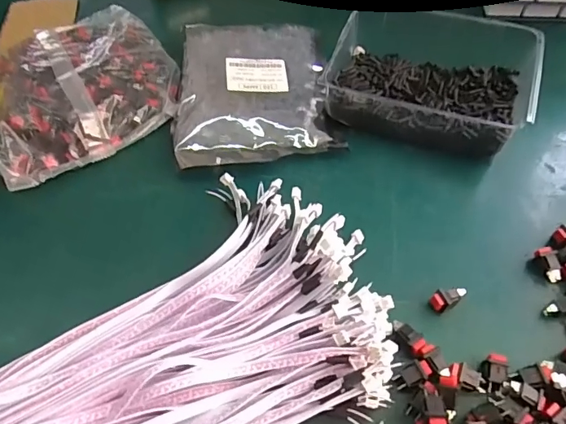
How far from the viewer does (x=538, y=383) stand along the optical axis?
30.4cm

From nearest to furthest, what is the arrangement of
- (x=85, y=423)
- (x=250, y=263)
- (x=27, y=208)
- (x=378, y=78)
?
(x=85, y=423), (x=250, y=263), (x=27, y=208), (x=378, y=78)

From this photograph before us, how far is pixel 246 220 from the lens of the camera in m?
0.37

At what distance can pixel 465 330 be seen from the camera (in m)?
0.34

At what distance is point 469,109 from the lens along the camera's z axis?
0.43 m

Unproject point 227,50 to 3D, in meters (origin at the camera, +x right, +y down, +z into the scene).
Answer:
(-0.058, -0.170, 0.492)

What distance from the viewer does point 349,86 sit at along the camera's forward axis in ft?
1.46

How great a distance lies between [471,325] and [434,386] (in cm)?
6.3

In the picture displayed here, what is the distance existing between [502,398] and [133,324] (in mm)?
253

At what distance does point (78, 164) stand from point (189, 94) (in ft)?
0.42

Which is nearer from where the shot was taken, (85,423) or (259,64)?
(85,423)

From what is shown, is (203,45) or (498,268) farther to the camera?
(203,45)

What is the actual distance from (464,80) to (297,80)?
0.16 metres

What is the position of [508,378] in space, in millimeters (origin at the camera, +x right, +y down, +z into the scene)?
(148, 110, 308)

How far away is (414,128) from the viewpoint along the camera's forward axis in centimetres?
42.8

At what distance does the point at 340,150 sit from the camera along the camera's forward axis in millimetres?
438

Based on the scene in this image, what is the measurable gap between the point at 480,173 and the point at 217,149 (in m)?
0.24

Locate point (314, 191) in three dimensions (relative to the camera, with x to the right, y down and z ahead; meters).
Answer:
(0.027, -0.018, 0.403)

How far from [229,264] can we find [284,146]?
0.467ft

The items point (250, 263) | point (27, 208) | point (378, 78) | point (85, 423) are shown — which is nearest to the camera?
point (85, 423)

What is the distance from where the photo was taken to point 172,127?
447 mm

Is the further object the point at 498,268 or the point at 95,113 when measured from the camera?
the point at 95,113

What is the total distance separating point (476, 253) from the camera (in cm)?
37.7
